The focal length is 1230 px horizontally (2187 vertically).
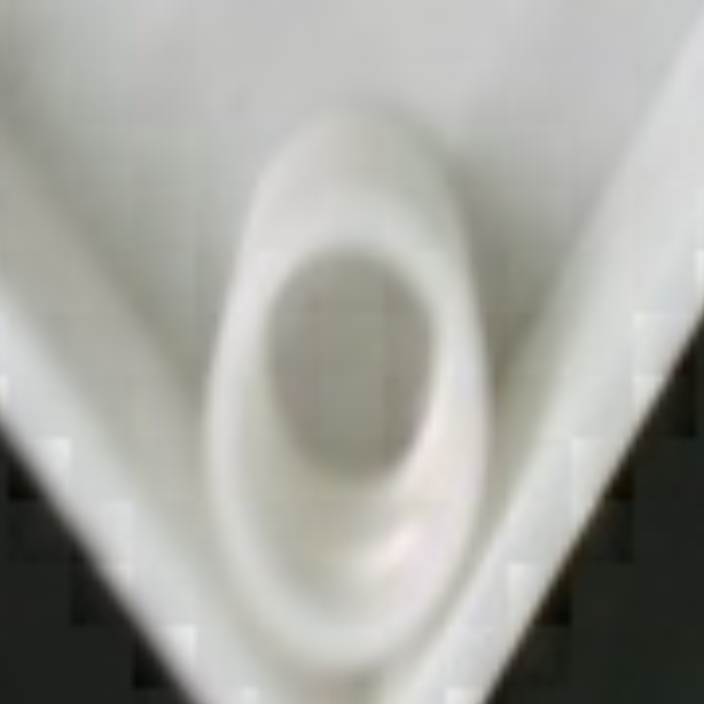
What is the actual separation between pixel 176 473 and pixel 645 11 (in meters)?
0.069

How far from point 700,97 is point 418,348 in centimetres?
4.3

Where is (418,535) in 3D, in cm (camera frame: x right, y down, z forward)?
(0.8, 1.2, 14.9)

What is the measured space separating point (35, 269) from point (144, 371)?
1.6 centimetres

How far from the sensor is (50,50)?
0.160m

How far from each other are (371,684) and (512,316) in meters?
0.036

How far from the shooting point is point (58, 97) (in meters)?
0.161

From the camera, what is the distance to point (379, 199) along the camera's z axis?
14.4 cm

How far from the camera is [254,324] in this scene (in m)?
0.142

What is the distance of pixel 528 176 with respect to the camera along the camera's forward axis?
0.536ft

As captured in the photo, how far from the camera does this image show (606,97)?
0.161m

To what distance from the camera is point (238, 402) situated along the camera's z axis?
0.143m

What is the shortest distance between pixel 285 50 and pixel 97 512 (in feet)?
0.137

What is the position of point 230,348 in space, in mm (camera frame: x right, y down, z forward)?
(-14, 0, 142)

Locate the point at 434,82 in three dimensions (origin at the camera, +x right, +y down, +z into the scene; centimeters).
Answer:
(1.1, -2.0, 16.1)

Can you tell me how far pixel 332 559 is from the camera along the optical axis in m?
0.150

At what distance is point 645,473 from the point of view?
173 millimetres

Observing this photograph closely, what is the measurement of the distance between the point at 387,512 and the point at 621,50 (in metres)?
0.046
